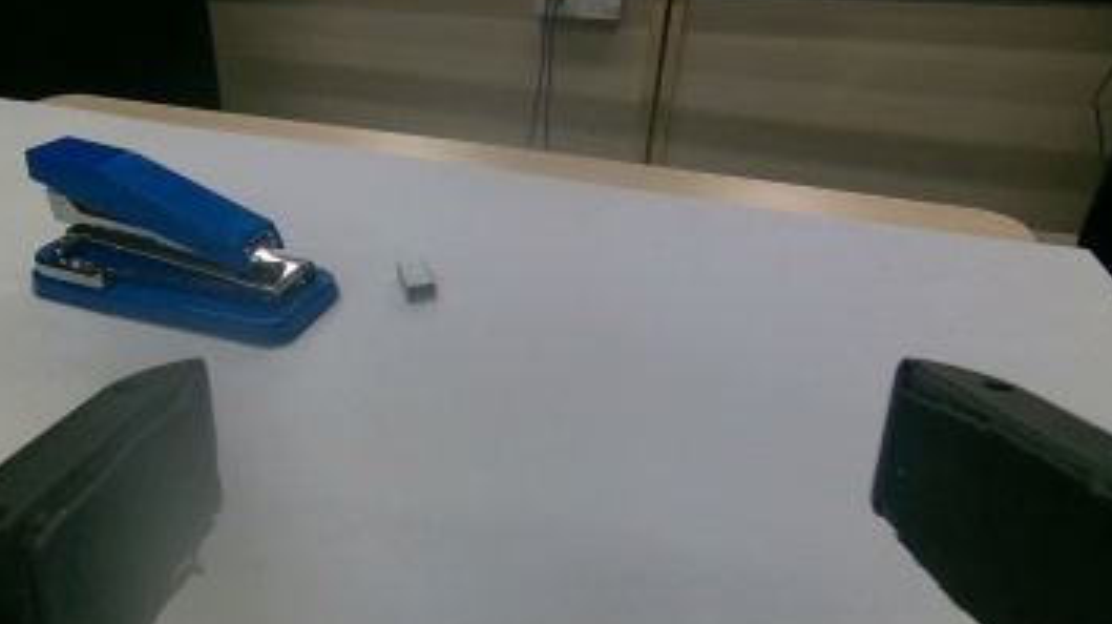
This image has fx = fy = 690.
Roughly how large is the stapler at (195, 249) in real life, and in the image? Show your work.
True span: about 13.1 cm
Edge pixels: (54, 216), (336, 282)
Span in pixels = sqrt((336 - 54)^2 + (282 - 216)^2) = 290 px
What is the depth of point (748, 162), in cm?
142.5
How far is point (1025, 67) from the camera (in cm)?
119.4
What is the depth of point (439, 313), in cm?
28.7
